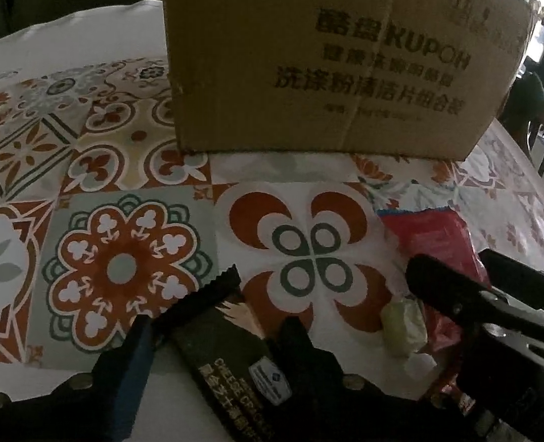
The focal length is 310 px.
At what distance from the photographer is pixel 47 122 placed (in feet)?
0.61

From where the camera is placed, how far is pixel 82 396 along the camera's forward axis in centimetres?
6.0

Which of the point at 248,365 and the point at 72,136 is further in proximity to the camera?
the point at 72,136

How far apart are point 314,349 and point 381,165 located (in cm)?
14.5

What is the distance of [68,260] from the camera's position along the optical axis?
4.93 inches

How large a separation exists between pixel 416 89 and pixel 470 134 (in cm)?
7.7

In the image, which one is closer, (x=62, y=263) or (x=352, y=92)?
(x=62, y=263)

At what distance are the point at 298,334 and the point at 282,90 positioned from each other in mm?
116

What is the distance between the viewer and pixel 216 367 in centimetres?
10.2

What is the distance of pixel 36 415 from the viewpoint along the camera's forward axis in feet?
0.17

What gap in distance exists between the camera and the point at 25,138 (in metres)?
0.17

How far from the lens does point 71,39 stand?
0.30m

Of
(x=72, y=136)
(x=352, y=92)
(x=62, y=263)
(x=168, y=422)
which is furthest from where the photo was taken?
(x=72, y=136)

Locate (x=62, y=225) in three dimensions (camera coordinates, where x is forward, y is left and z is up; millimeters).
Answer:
(136, 109, -1)

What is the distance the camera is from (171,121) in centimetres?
19.8

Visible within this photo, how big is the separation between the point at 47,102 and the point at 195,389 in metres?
0.26

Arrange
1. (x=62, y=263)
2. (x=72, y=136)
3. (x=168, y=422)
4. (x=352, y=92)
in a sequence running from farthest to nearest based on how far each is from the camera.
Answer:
(x=72, y=136)
(x=352, y=92)
(x=62, y=263)
(x=168, y=422)

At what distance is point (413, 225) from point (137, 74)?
24.9 cm

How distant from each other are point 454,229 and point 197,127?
14.8 cm

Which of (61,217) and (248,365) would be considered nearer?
(248,365)

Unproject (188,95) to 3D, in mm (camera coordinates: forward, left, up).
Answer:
(142, 39, 63)

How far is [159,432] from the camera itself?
90mm

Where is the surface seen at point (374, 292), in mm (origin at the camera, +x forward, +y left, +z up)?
(143, -51, -33)
